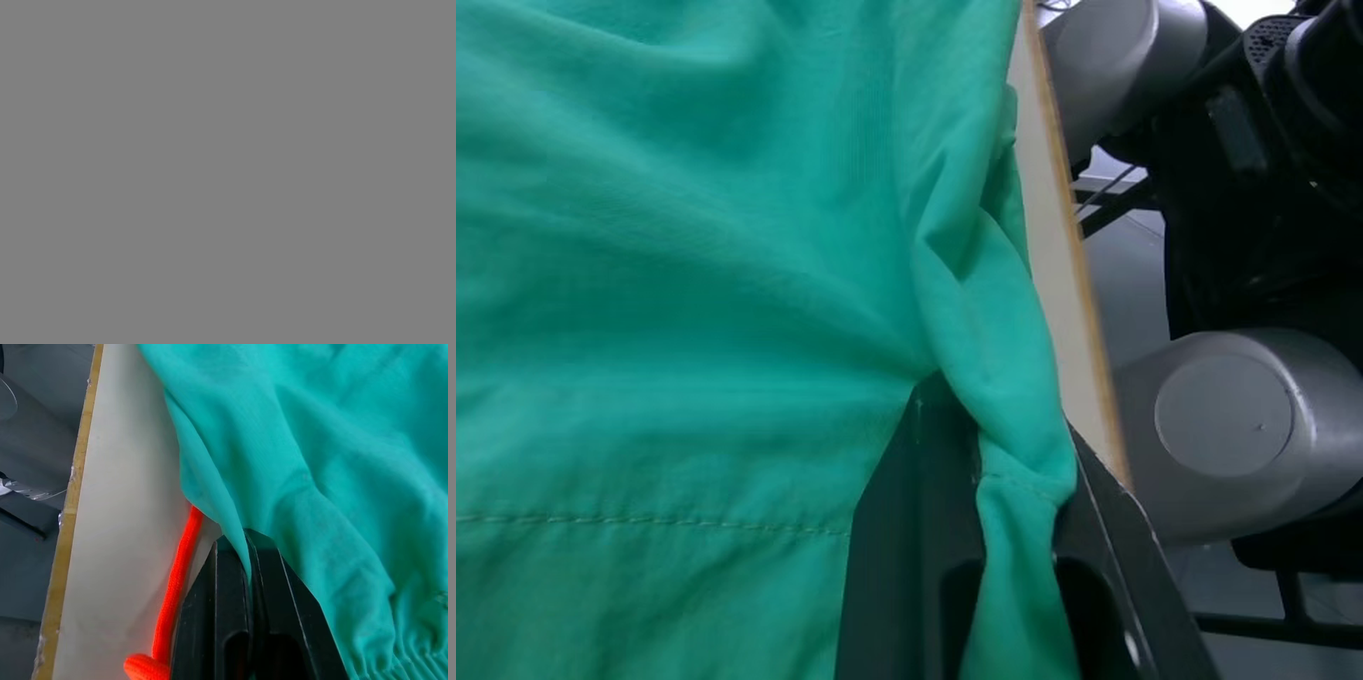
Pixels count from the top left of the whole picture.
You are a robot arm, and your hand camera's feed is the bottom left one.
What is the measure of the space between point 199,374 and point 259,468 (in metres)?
0.04

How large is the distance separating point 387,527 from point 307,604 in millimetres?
57

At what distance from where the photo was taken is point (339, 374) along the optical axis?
11.8 centimetres

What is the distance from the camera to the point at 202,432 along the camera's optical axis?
3.66 inches

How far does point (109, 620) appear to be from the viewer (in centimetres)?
9.6

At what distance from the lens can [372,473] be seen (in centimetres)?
10.2

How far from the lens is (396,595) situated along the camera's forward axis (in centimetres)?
9.4

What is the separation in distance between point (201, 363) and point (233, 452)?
3.6 cm

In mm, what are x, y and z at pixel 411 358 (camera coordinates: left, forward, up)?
(-84, 122, 68)

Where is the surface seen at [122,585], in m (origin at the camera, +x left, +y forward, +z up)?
(0.038, 0.101, -0.028)

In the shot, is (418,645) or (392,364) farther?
(392,364)

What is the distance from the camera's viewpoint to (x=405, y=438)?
0.11m

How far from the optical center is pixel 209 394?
92 mm

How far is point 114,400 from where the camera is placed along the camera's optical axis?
125 millimetres

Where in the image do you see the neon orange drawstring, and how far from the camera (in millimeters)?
[178,575], 96 millimeters

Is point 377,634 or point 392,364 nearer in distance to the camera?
point 377,634
